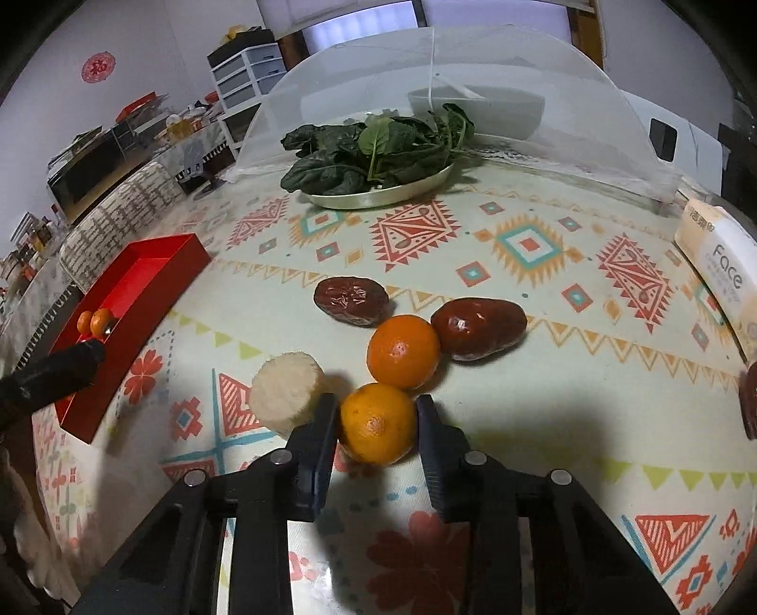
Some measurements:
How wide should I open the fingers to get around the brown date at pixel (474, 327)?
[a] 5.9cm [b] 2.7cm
b
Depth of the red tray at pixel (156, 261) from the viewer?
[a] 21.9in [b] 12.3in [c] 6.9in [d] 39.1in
b
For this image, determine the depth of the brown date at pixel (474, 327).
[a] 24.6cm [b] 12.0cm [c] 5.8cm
b
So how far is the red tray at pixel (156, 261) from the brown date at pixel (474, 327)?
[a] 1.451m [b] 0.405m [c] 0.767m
b
